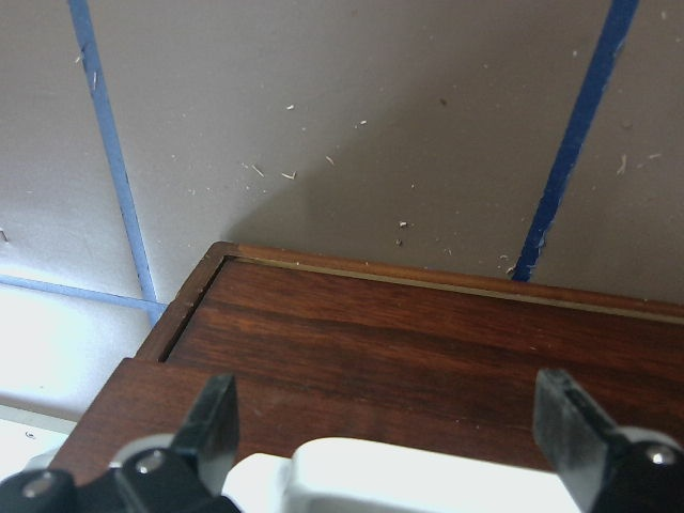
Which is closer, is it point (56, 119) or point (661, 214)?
point (661, 214)

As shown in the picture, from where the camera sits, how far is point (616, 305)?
0.272 m

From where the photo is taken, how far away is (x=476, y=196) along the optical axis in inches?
10.11

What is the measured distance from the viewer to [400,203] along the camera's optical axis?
0.268 metres

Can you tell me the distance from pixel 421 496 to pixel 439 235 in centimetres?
14.1

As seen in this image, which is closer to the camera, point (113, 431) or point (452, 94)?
point (113, 431)

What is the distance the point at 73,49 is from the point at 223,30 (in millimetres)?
83

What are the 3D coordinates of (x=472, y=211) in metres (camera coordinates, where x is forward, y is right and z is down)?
(0.262, 0.064, -0.023)

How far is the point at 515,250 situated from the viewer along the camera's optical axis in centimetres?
27.3

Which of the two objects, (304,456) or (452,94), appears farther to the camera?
(452,94)

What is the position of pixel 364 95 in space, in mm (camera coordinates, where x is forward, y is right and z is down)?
(235, 7, -75)

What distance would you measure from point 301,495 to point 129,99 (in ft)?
0.691

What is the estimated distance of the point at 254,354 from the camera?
23.9cm

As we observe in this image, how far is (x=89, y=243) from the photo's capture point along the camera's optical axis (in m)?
0.332

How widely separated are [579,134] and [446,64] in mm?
69

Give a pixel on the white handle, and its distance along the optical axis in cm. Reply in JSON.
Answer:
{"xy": [428, 475], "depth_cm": 17.8}

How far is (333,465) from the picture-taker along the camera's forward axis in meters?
0.181

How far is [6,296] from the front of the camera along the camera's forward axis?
1.267 feet
